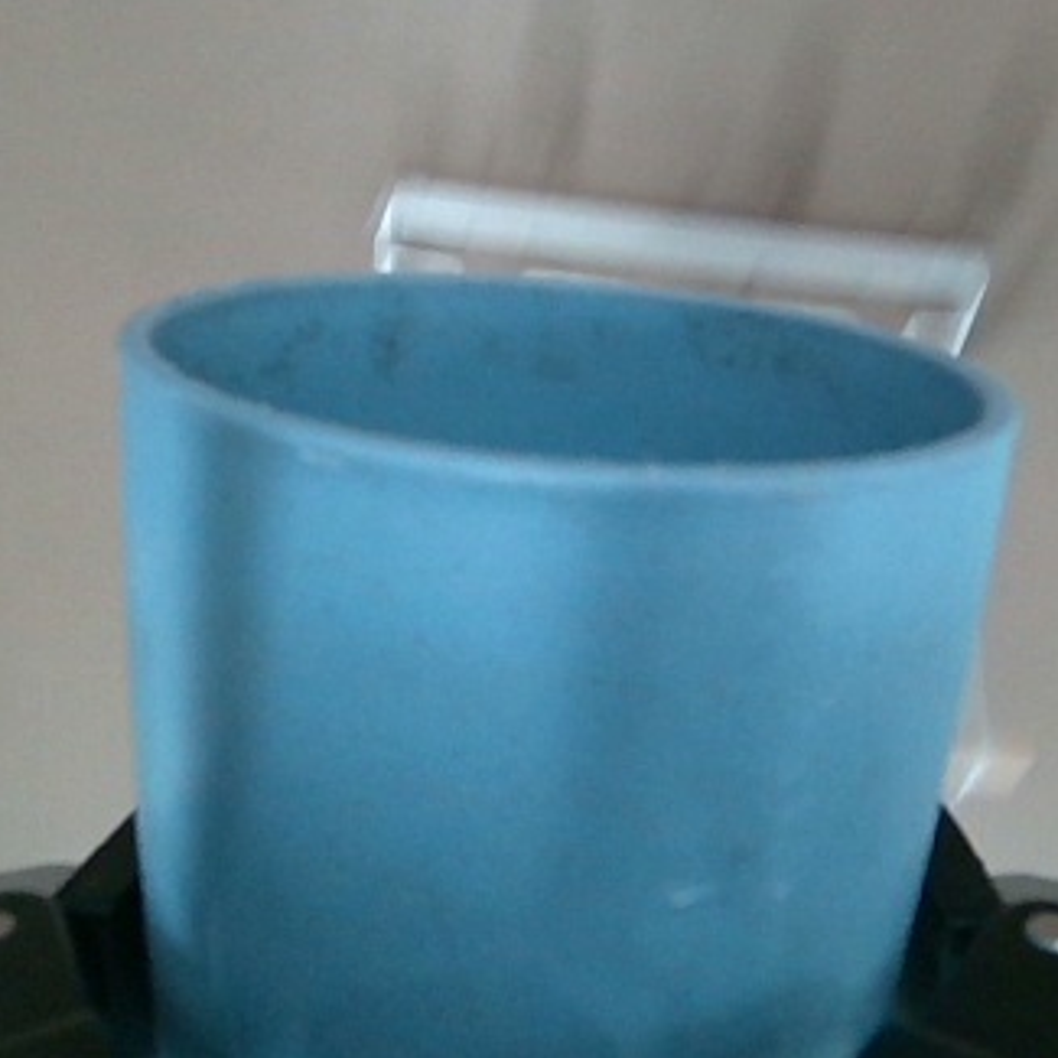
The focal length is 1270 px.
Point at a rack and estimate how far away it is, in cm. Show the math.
Position in the image: (688, 252)
Edge pixels: (376, 216), (981, 302)
Size in the image = sqrt((981 - 376)^2 + (302 - 216)^2) = 611 px
Physical size ≈ 23.4 cm
Distance = focal length * physical size / size in the image = 1270 * 23.4 / 611 = 48.6 cm
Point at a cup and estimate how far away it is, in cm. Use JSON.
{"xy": [555, 659], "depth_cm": 8.7}
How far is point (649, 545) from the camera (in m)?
0.085
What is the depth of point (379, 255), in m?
0.490
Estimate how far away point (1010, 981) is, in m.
0.103
